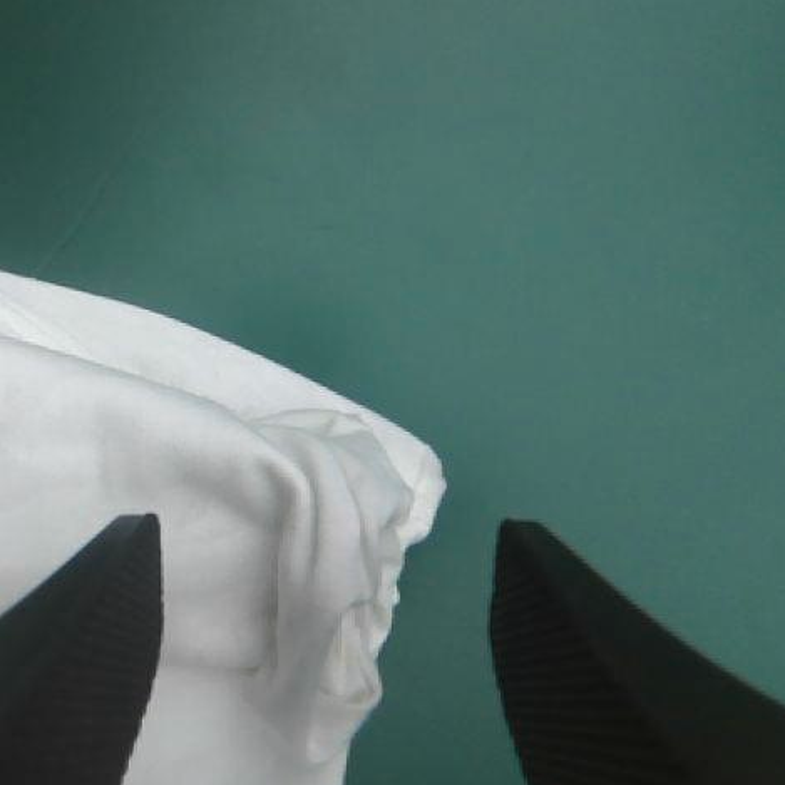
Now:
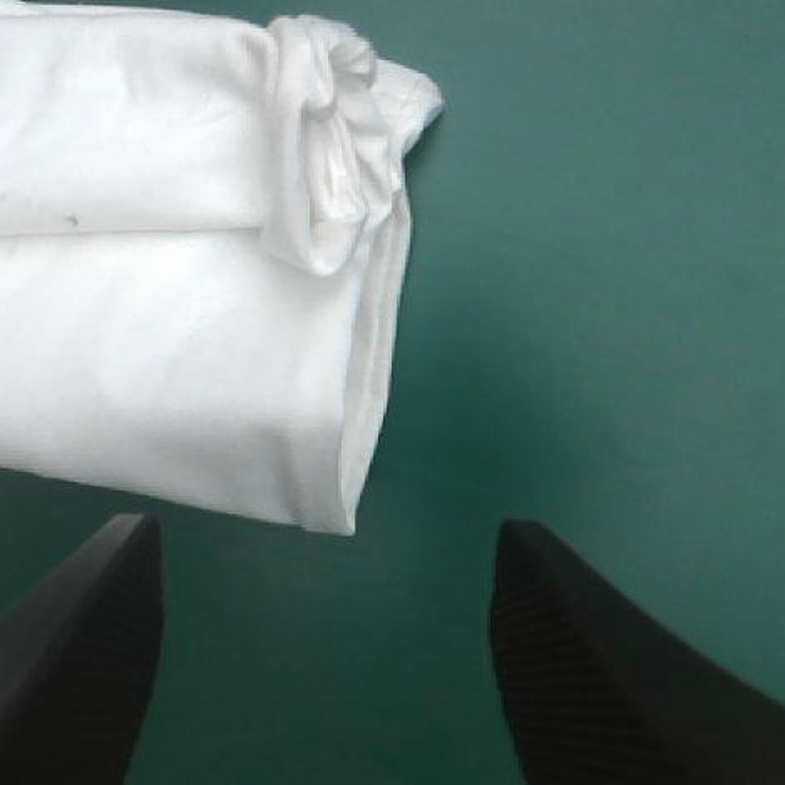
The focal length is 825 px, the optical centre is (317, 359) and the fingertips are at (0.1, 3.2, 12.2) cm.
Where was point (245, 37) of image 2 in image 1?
[269, 466]
